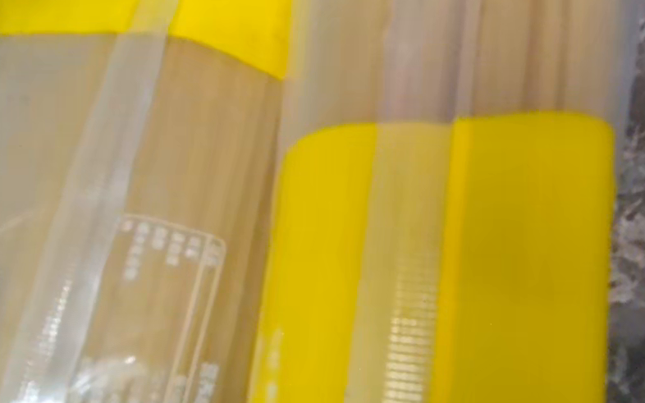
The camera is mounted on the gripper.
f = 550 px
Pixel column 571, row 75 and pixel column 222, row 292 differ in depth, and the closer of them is pixel column 571, row 75.
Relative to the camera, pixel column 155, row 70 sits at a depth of 114 millimeters.
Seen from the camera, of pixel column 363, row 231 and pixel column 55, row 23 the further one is pixel column 55, row 23.
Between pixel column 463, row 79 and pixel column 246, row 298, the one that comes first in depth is pixel column 463, row 79.
